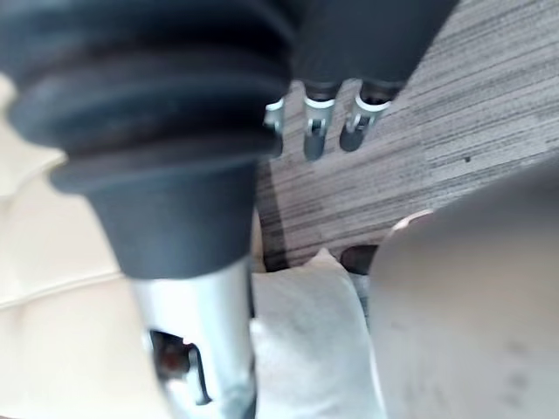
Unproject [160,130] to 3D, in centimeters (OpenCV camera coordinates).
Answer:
(-1.8, -1.4, 4.2)

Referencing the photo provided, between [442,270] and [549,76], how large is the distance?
63.0cm

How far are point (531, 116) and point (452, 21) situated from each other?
239mm

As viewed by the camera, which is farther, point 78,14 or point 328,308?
point 328,308

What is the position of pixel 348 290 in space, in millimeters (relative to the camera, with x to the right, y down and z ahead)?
(136, 128, 470)

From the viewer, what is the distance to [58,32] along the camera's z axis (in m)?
0.04

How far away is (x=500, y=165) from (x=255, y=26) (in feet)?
1.90

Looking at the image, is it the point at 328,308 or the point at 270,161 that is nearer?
the point at 328,308

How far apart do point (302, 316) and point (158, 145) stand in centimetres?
30.8

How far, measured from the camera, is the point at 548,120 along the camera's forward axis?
43.3 centimetres

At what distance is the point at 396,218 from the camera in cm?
52.6

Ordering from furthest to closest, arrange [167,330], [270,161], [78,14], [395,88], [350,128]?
1. [270,161]
2. [350,128]
3. [395,88]
4. [167,330]
5. [78,14]

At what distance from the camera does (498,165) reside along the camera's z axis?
18.07 inches

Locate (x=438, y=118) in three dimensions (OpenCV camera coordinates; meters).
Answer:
(0.322, -0.195, 0.506)

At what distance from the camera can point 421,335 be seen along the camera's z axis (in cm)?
6.3

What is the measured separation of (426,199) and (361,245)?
15.2 cm

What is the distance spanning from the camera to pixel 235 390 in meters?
0.08

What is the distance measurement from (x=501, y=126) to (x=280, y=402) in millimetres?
567

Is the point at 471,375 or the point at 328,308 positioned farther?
the point at 328,308

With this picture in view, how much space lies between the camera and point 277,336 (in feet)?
0.91

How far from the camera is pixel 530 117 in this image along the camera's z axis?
44.4 cm

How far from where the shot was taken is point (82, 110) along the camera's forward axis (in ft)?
0.13

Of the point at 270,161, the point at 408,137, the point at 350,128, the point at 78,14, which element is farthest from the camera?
the point at 270,161
